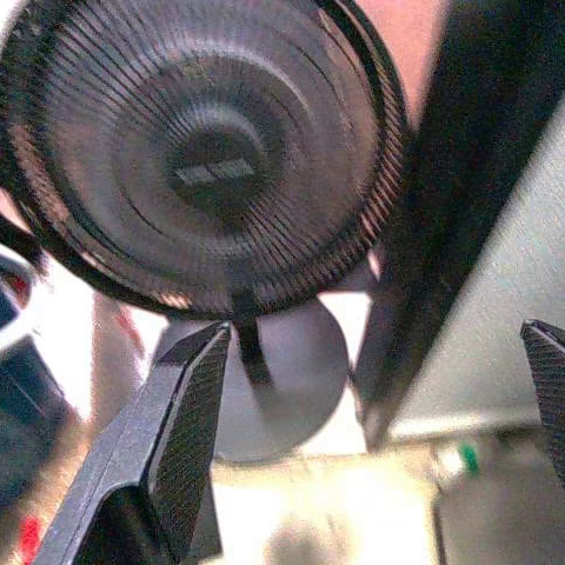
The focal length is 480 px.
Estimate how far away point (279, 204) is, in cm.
45.3
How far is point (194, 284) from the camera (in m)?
0.485
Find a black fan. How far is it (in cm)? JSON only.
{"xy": [203, 150], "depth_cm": 39.9}
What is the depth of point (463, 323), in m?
0.463
